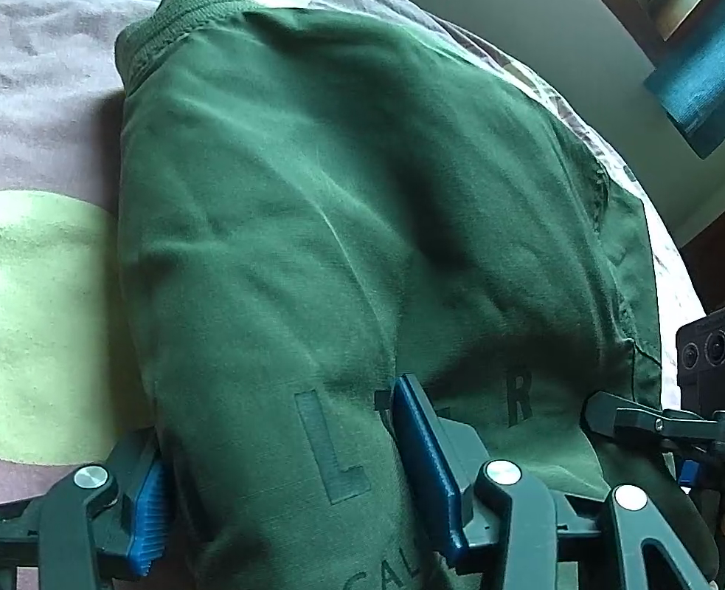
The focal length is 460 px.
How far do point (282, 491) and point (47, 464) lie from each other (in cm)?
7.2

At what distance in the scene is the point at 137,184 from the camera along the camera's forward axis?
102 millimetres

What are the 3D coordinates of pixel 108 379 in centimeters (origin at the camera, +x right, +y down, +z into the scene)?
(-7.3, 2.6, 11.6)

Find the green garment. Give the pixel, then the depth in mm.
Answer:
[329, 193], 119 mm

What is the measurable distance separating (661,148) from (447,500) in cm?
152.4

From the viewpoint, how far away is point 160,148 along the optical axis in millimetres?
104

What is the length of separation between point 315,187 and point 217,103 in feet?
0.125

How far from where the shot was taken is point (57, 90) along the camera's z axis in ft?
0.482

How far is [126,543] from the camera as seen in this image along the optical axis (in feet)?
0.196

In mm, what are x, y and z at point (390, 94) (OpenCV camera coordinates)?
(11, -66, 140)

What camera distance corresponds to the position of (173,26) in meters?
0.132

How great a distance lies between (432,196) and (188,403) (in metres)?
0.093

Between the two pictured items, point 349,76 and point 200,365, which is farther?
point 349,76

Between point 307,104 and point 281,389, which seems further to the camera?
point 307,104

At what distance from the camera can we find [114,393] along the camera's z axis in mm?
116

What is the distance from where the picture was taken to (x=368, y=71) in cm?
14.2

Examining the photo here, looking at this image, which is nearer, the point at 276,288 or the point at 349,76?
the point at 276,288

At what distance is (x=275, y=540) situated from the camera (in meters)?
0.072
